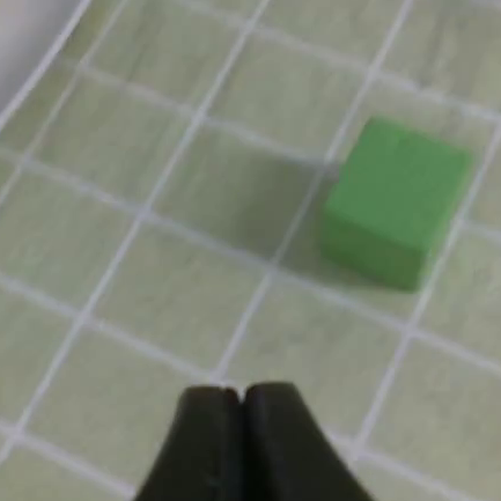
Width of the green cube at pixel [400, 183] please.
Approx. 3.5 cm.
